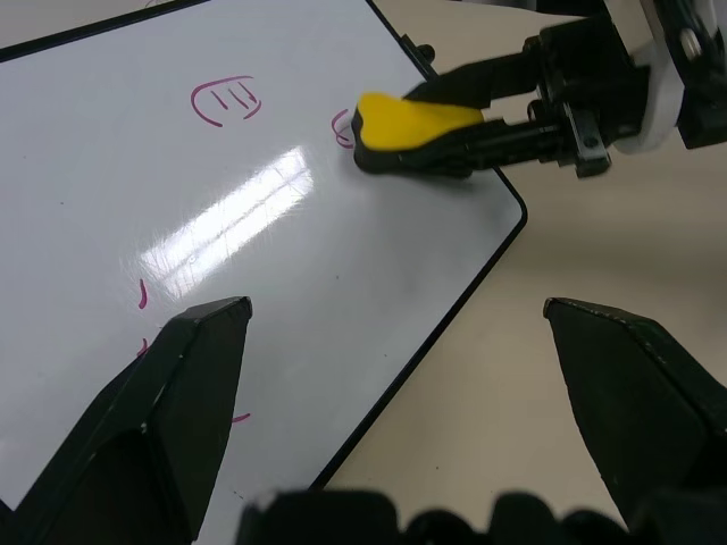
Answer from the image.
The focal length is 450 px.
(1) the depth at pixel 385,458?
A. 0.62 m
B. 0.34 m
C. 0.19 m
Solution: C. 0.19 m
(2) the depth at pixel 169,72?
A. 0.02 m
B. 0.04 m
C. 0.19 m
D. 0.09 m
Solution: C. 0.19 m
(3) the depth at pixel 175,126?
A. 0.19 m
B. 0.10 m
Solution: A. 0.19 m
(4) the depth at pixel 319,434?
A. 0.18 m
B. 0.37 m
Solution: A. 0.18 m
